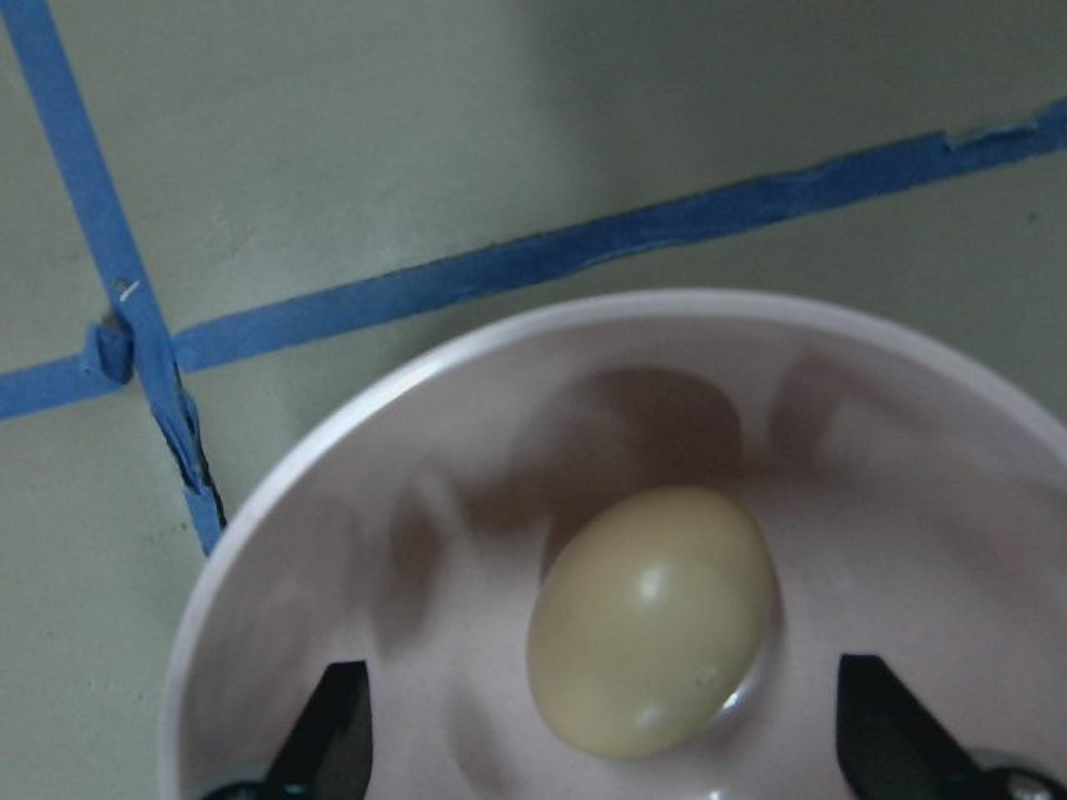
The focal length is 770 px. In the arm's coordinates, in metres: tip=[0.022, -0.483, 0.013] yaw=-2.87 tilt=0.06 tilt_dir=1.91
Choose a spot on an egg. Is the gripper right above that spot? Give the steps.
Egg: at (654, 607)
Spot straight below the gripper: (597, 680)
Gap right in the image ~ 0.010 m
Gap up in the image ~ 0.023 m
Image right, in the arm's axes = (cos(yaw), sin(yaw)) = (cos(-2.87), sin(-2.87)) = (-0.963, -0.268)
Image up, in the arm's axes = (-sin(yaw), cos(yaw)) = (0.268, -0.963)
Move = gap right * image right + gap up * image up = 0.010 * (-0.963, -0.268) + 0.023 * (0.268, -0.963) = (-0.003, -0.025) m
Target = tip + move = (0.022, -0.483) + (-0.003, -0.025) = (0.019, -0.508) m
Length of the move = sqrt((-0.003)**2 + (-0.025)**2) = 0.025 m
Lined up (within 0.02 m)? 0.025 >= 0.02, so no
